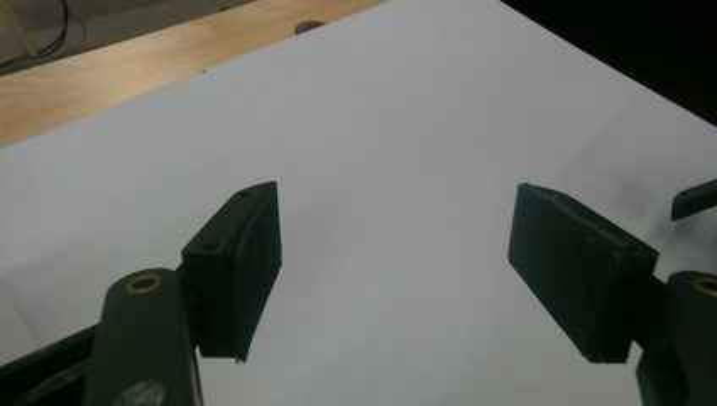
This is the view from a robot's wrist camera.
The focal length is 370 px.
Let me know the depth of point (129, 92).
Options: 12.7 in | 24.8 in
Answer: 12.7 in
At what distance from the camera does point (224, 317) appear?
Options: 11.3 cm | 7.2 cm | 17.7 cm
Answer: 7.2 cm
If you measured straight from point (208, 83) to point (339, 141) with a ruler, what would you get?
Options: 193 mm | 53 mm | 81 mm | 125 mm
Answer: 125 mm
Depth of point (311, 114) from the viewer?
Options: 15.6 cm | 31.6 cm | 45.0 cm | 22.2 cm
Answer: 31.6 cm
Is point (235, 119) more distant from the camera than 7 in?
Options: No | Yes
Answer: Yes
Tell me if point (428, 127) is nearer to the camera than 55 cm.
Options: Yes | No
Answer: Yes
